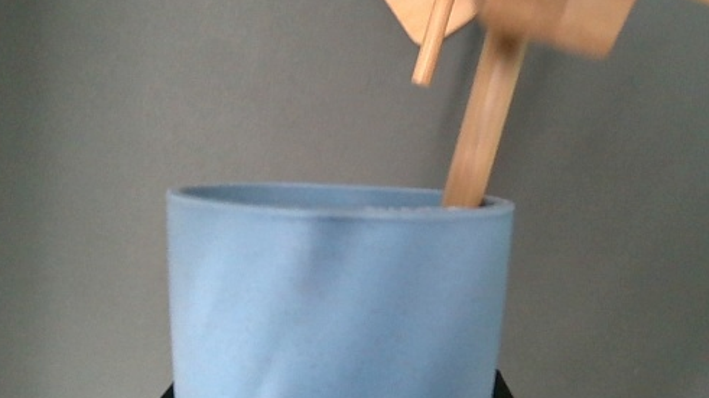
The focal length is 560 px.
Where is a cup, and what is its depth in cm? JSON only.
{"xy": [338, 310], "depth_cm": 10.2}
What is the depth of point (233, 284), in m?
0.105
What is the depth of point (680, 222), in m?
0.513
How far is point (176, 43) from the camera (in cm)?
46.2
